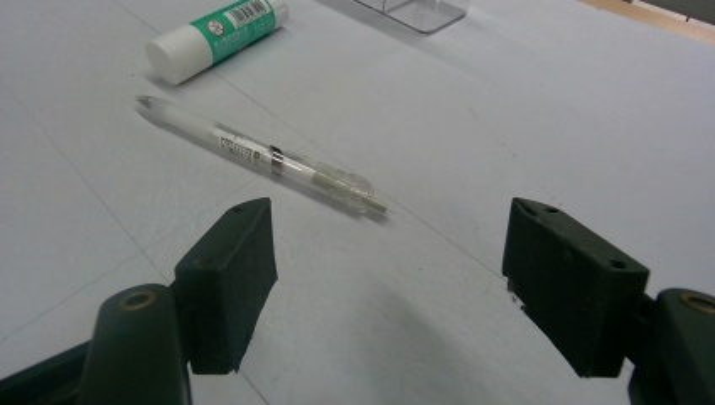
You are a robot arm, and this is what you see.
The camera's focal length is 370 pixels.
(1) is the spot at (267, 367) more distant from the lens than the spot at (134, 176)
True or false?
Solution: false
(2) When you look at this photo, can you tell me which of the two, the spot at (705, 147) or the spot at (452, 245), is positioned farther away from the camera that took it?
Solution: spot at (705, 147)
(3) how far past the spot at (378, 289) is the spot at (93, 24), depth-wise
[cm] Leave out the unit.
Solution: 11.0
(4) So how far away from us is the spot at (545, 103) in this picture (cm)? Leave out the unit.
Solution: 22.6
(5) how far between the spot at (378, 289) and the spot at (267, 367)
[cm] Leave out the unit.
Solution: 4.9
